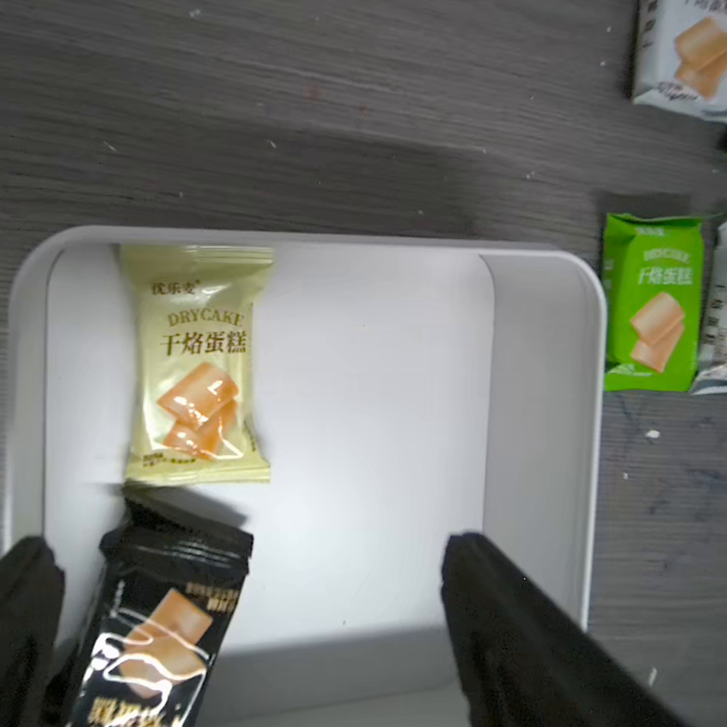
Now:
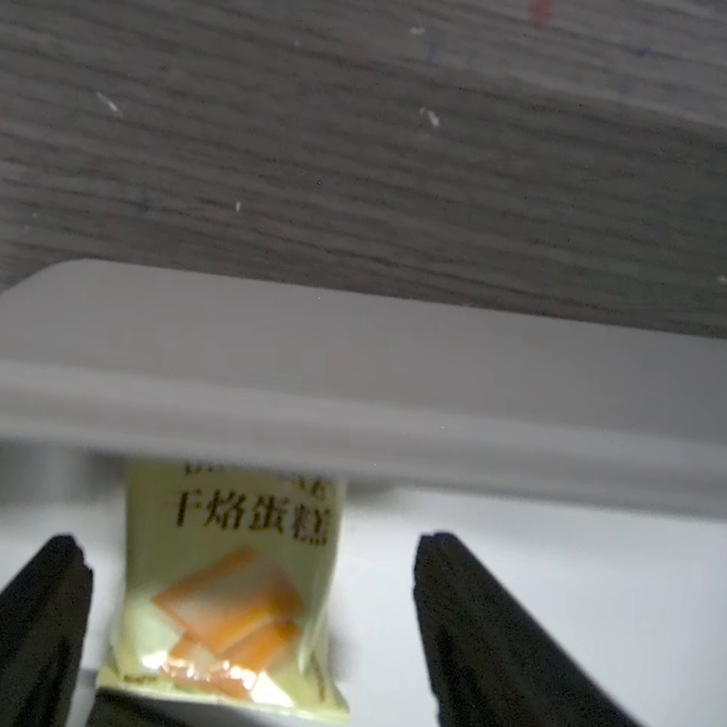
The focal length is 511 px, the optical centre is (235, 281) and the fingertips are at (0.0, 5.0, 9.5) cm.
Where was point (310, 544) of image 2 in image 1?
[238, 352]
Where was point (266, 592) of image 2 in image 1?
[219, 387]
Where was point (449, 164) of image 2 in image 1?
[283, 166]
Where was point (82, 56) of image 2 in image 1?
[95, 124]
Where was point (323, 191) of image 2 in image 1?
[224, 183]
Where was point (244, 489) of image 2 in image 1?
[201, 330]
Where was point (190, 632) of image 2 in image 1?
[179, 419]
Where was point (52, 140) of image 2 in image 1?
[80, 167]
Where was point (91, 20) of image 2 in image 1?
[99, 106]
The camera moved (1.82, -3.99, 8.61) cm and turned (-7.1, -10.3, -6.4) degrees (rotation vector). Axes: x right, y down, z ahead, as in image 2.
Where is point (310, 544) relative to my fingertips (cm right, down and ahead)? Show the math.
In image 1: (238, 352)
Lens distortion: small
Without the rotation = (238, 352) rotated by (7.1, 10.3, 6.4) degrees = (326, 294)
Disparity in y = 294 − 544 = -250 px
Pixels from centre = 294 − 281 = 13 px
Depth = (focal length × move down − pixels from centre × move ahead) / disparity = (511 × (-3.99) − 13 × 8.61) / (-250) = (-2038.89 − 111.93) / (-250) = -2150.82 / (-250) = 8.6 cm
Right of the camera ≈ 1.3 cm
Down from the camera ≈ 4.2 cm
From the fingertips = (right, down, depth) − fingertips = (1.3, 4.2, 8.6) − (0.0, 5.0, 9.5) = (1.3, -0.8, -0.9) cm
Would closing now pinch that exact spot? maybe
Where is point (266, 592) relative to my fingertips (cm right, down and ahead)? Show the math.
In image 1: (219, 387)
Lens distortion: small
Without the rotation = (219, 387) rotated by (7.1, 10.3, 6.4) degrees = (303, 326)
Disparity in y = 326 − 592 = -266 px
Pixels from centre = 326 − 281 = 45 px
Depth = (focal length × move down − pixels from centre × move ahead) / disparity = (511 × (-3.99) − 45 × 8.61) / (-266) = (-2038.89 − 387.45) / (-266) = -2426.34 / (-266) = 9.1 cm
Right of the camera ≈ 0.6 cm
Down from the camera ≈ 5.2 cm
From the fingertips = (right, down, depth) − fingertips = (0.6, 5.2, 9.1) − (0.0, 5.0, 9.5) = (0.6, 0.2, -0.4) cm
Would closing now pinch that exact spot? yes
